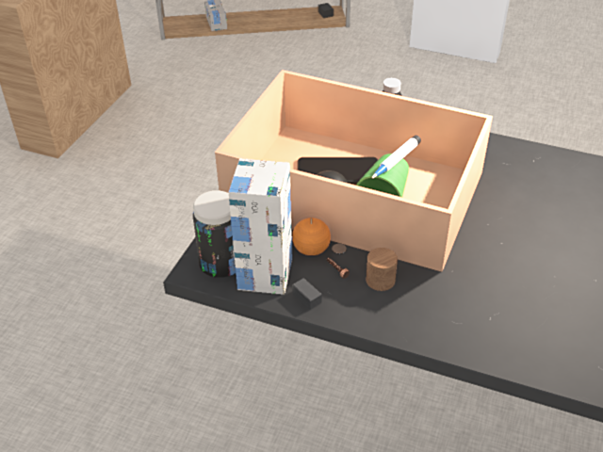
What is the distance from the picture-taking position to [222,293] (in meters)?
1.176

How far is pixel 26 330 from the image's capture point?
2.061m

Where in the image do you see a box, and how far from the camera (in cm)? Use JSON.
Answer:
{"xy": [261, 225], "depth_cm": 108.2}

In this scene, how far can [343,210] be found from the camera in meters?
1.203

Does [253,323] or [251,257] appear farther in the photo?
[253,323]

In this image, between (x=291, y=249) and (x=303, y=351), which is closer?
(x=291, y=249)

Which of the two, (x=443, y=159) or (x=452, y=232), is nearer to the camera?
(x=452, y=232)

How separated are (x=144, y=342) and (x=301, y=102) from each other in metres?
0.890

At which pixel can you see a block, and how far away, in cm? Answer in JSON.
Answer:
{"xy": [306, 294], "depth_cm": 114.4}

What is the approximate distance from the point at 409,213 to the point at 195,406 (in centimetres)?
95.0

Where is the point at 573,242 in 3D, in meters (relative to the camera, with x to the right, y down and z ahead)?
(0.434, 0.026, 1.247)

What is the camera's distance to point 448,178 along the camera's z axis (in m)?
1.363

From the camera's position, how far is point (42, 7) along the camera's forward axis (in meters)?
2.329

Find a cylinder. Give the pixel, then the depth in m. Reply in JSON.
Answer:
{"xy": [382, 268], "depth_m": 1.143}

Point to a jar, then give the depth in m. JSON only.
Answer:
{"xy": [214, 234], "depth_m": 1.130}

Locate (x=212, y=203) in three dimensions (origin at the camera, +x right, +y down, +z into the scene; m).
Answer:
(-0.128, -0.032, 1.134)

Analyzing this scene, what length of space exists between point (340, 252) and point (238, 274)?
0.570 feet

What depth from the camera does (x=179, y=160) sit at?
2580mm

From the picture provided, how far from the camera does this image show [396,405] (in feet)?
6.155

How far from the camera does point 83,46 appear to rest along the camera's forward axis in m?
2.566

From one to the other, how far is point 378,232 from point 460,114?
0.880 feet
